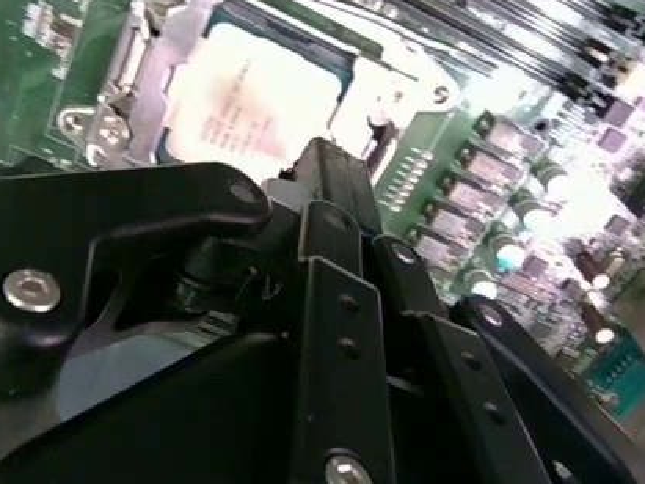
What's farther from the viewpoint: the spot at [493, 253] or the spot at [377, 472]? Answer in a sentence. Depth comparison of the spot at [493, 253] and the spot at [377, 472]: the farther is the spot at [493, 253].
Depth of the spot at [512, 410] from the viewer? Answer in a sentence. Seen from the camera, the spot at [512, 410] lies at a depth of 92 mm.
Check whether the distance from the camera to the spot at [644, 16] exceeds 300 mm. (yes/no) No
I want the one farther from the camera, the spot at [484, 442] or the spot at [16, 146]. Answer in a sentence. Out of the spot at [484, 442] and the spot at [16, 146], the one further from the camera is the spot at [16, 146].
